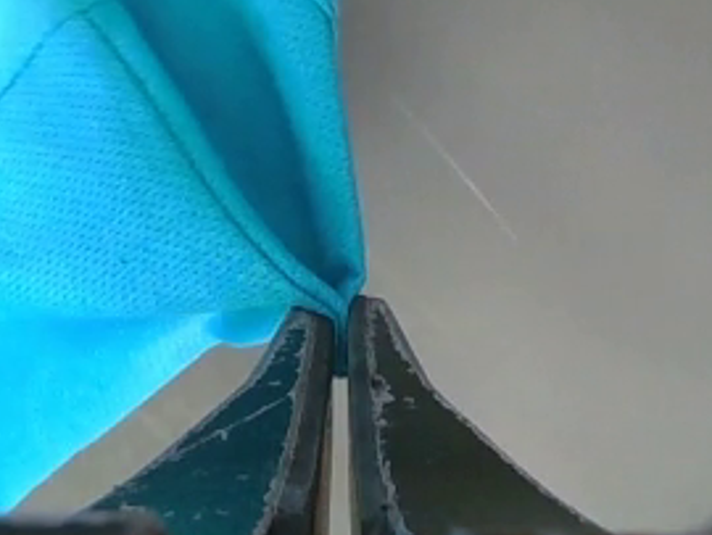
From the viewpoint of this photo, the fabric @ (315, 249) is 184 millimeters away.
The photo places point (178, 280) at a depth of 187 millimeters.
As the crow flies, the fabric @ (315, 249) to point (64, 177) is 49 millimeters.
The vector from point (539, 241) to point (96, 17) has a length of 104 millimeters.
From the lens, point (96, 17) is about 187 millimeters away.
